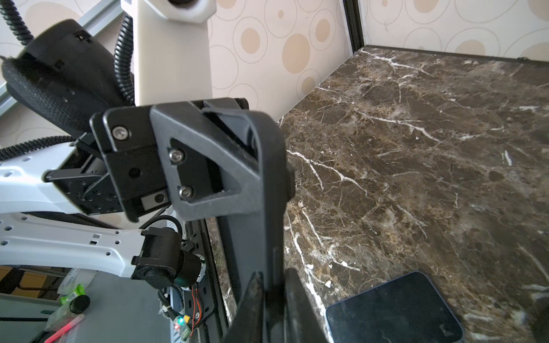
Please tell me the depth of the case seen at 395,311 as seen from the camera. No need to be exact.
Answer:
25 cm
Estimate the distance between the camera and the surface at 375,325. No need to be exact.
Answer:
25 cm
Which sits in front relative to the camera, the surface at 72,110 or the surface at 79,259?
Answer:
the surface at 72,110
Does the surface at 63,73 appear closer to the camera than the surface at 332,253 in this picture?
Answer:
yes
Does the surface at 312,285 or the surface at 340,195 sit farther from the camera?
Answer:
the surface at 340,195
